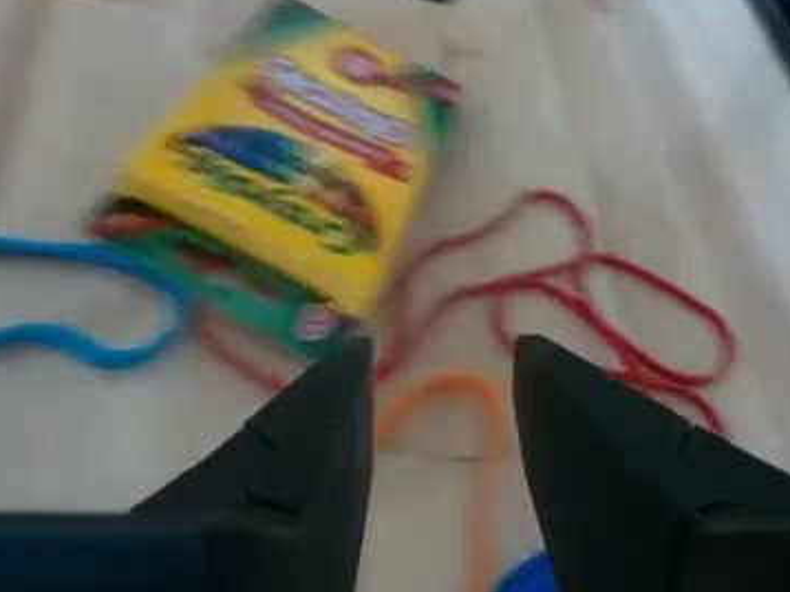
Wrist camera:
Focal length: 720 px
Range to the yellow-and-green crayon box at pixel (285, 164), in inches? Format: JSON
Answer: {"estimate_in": 7.6}
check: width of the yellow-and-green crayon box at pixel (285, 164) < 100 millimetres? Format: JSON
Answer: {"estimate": true}
